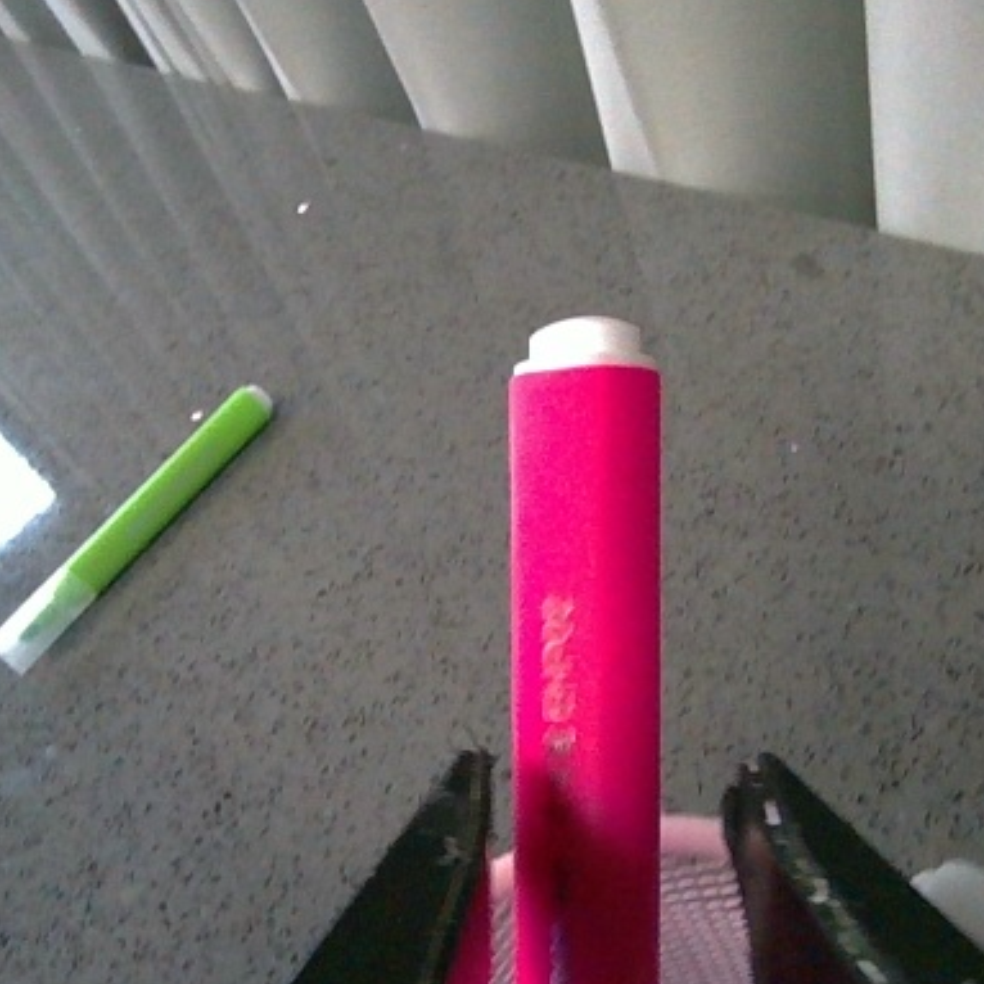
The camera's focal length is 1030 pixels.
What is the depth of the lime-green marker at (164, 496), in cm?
35.6
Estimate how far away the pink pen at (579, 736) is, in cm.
10.1
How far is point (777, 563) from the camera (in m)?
0.28
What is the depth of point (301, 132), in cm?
53.5
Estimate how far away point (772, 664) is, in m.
0.26
